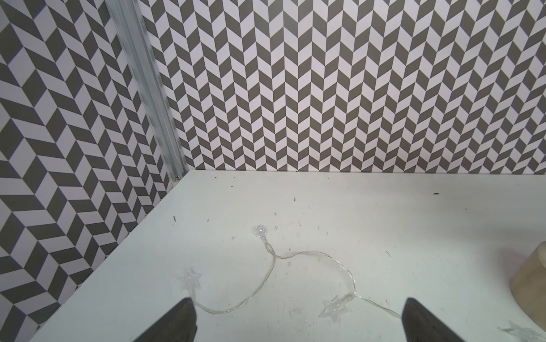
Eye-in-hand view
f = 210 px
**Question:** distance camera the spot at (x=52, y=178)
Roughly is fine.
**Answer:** 28 centimetres

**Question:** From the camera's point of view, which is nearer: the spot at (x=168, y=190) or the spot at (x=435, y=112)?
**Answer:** the spot at (x=435, y=112)

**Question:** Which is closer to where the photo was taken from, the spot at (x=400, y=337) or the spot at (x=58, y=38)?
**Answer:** the spot at (x=400, y=337)

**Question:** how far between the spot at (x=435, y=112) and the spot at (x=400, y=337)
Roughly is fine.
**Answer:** 48 centimetres

